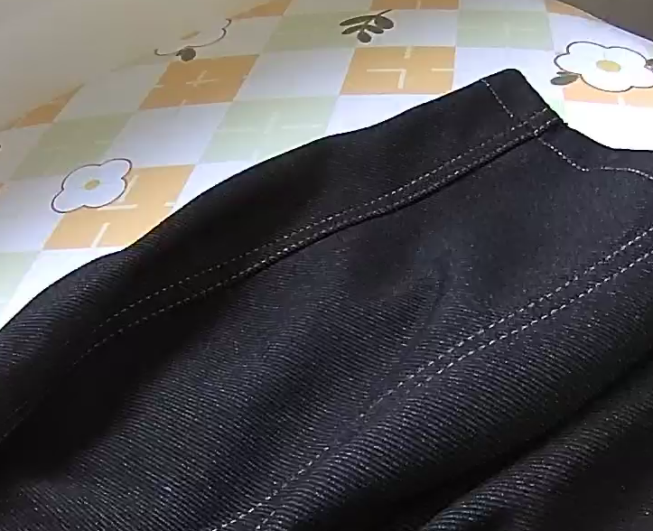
How far back from the lens is the point at (573, 365) in millimetres? A rough figure will do. Say it as you would aloud.
One hundred forty-three millimetres.

Give the pixel coordinates of the checked table.
(93, 107)

ok so the point at (350, 60) and the point at (321, 10), which one is further away from the camera in this shot
The point at (321, 10).

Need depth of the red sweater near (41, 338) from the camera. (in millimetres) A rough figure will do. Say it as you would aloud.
No red sweater visible.

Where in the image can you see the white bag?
White bag not visible.

